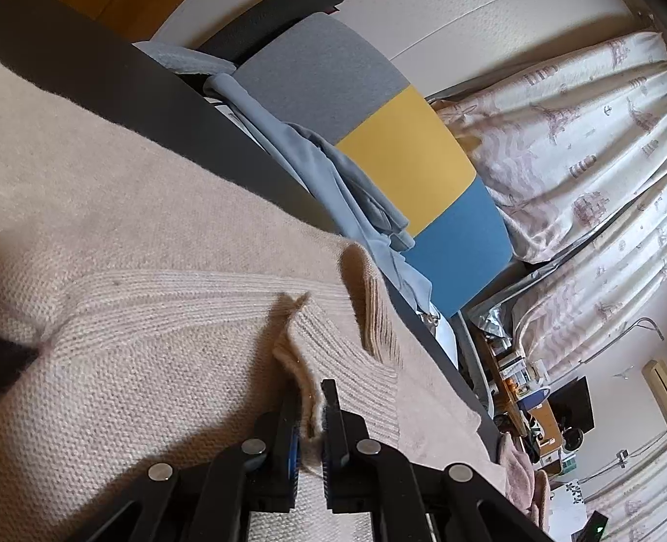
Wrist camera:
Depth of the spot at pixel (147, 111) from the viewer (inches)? Close to 6.8 in.
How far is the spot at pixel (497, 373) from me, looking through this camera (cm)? 117.8 cm, roughly.
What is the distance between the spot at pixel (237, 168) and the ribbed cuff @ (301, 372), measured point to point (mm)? ~188 mm
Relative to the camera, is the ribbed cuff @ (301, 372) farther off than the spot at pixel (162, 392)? Yep
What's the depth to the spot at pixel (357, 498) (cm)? Roughly 6.1 cm from the viewpoint.
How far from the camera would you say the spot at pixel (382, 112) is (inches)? Maybe 31.0 in.
